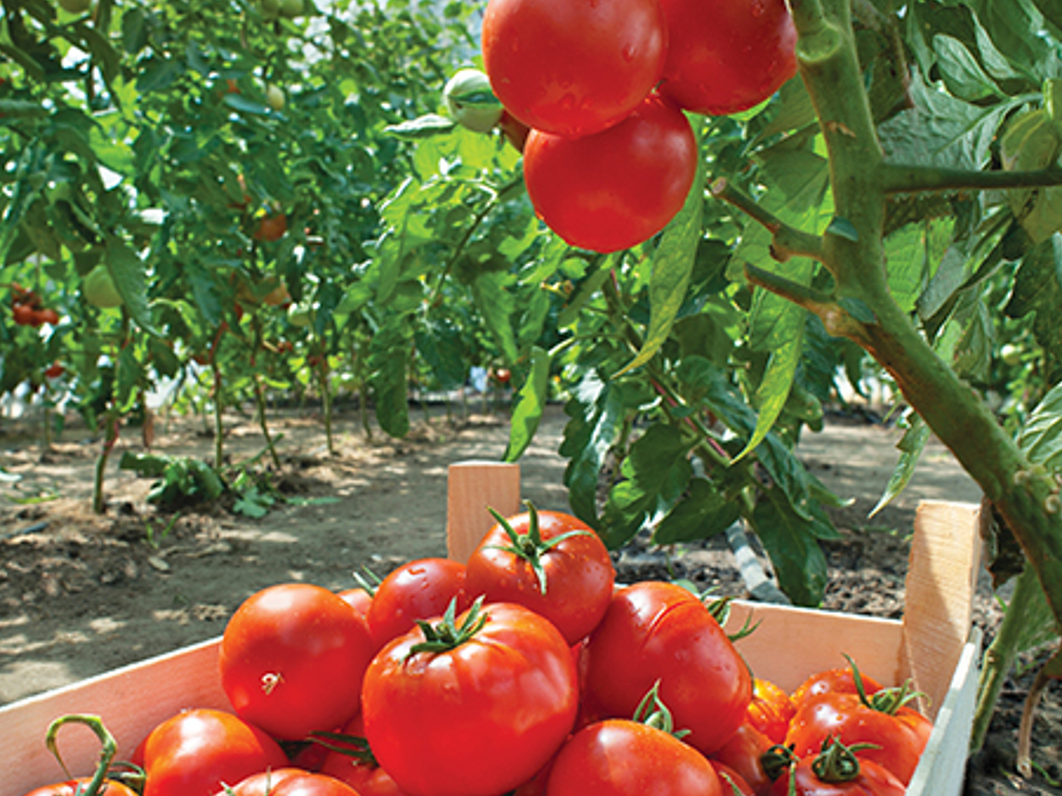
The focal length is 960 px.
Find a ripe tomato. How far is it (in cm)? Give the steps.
Position in the image: (469, 702)
Edge pixels: (373, 750), (568, 651)
Size in the image = √((568 − 373)² + (750 − 651)²) = 219 px
Physical size ≈ 8.2 cm
Distance from the camera = focal length × physical size / size in the image = 960 × 8.2 / 219 = 35.9 cm
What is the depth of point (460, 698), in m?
0.346
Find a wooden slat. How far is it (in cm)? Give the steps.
Position in the image: (476, 502)
Edge pixels: (450, 559), (500, 465)
Size in the image = √((500 − 450)² + (559 − 465)²) = 106 px
Physical size ≈ 6.0 cm
Distance from the camera = focal length × physical size / size in the image = 960 × 6.0 / 106 = 54.3 cm
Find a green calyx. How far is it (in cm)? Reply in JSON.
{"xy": [83, 794], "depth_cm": 37.6}
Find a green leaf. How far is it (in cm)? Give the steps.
Position in the image: (528, 406)
Edge pixels: (512, 462), (545, 349)
Size in the image = √((545 − 512)² + (462 − 349)²) = 118 px
Physical size ≈ 7.2 cm
Distance from the camera = focal length × physical size / size in the image = 960 × 7.2 / 118 = 58.6 cm
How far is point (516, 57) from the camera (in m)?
0.262
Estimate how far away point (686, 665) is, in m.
0.397
